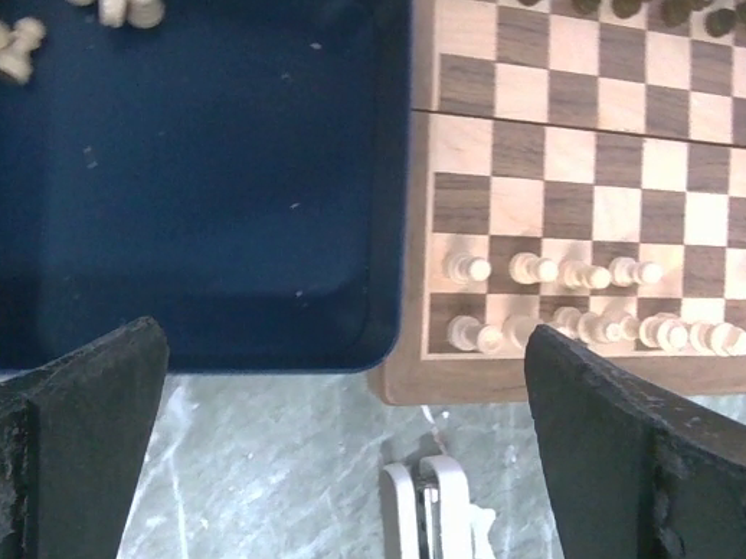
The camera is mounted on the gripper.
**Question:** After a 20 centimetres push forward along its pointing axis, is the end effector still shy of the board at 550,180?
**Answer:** nope

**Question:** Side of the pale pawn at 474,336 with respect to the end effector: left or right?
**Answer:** I'd say right.

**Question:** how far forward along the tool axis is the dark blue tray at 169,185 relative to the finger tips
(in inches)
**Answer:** That'd be 5.1 inches.

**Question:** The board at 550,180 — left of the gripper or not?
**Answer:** nope

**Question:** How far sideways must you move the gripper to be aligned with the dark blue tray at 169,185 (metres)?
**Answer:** Maybe 0.089 metres left.

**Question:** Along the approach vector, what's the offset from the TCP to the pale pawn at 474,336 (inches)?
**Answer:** About 2.9 inches along the axis.

